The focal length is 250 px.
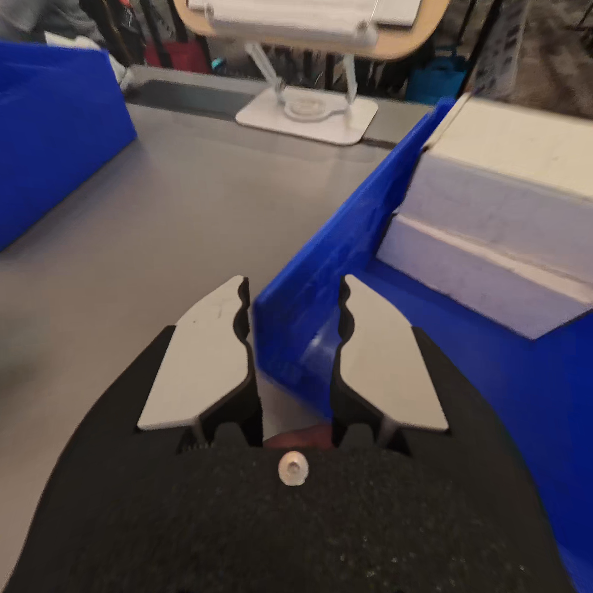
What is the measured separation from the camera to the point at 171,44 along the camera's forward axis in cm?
197.4

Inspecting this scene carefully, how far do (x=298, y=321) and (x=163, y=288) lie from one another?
6.23 inches

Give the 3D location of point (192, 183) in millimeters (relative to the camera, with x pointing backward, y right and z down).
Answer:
(-343, -143, -156)

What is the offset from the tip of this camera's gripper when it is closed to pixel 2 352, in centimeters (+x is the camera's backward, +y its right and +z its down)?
(-7.1, -25.2, 5.8)

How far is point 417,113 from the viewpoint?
0.447 m

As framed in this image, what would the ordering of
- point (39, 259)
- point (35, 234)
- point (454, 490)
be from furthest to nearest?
point (35, 234)
point (39, 259)
point (454, 490)

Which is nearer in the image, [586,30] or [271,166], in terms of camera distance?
[271,166]

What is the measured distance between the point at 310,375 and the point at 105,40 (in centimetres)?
153.7

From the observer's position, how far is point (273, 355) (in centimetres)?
15.9

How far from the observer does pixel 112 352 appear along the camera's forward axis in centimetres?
21.4

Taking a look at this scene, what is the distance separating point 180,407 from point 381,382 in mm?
55

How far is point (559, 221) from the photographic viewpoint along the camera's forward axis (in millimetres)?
155

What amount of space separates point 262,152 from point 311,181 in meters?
0.104

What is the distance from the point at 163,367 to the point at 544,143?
0.269 metres

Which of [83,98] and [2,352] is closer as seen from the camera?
[2,352]

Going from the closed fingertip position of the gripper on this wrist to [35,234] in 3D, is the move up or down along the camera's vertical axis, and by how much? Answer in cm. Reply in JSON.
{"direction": "up", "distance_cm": 6.3}

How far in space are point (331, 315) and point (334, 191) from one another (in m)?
0.189

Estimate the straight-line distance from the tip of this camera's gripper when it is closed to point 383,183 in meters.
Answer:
0.119

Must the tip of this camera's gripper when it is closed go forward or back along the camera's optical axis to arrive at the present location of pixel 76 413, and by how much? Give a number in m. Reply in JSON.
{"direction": "forward", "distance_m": 0.044}

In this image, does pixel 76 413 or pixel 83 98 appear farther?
pixel 83 98

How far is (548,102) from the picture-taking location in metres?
1.957

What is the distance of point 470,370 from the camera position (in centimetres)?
20.2

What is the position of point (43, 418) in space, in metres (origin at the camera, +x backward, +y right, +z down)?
(-0.186, -0.190, 0.091)

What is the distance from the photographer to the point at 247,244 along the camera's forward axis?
0.281 meters

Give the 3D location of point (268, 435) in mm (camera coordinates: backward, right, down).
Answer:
(-179, -20, 100)

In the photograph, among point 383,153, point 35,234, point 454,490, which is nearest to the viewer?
point 454,490

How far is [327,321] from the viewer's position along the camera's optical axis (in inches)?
8.81
